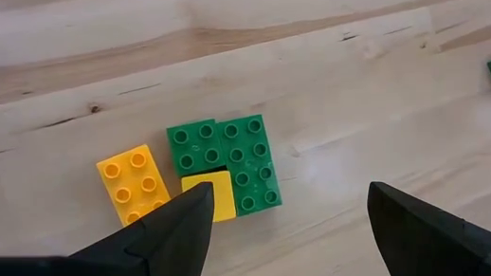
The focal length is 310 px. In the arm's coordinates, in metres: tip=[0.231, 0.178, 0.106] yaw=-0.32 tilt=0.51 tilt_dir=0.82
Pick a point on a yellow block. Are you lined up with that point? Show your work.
Yellow block: pixel (133, 180)
Going straight down, the gripper lands at: (248, 188)
Offset right in the picture ≈ -0.072 m
Offset up in the picture ≈ 0.006 m
Picture right, in the arm's axes = (cos(yaw), sin(yaw)) = (cos(-0.32), sin(-0.32)) = (0.949, -0.315)
Picture up, in the arm's axes = (-sin(yaw), cos(yaw)) = (0.315, 0.949)
Move = offset right · picture right + offset up · picture up = -0.072 · (0.949, -0.315) + 0.006 · (0.315, 0.949) = (-0.066, 0.028) m
Goal = tip + move = (0.231, 0.178) + (-0.066, 0.028) = (0.165, 0.206) m
Length of the move = √((-0.066)² + 0.028²) = 0.072 m
Lined up (within 0.02 m)? 0.072 ≥ 0.02, so no
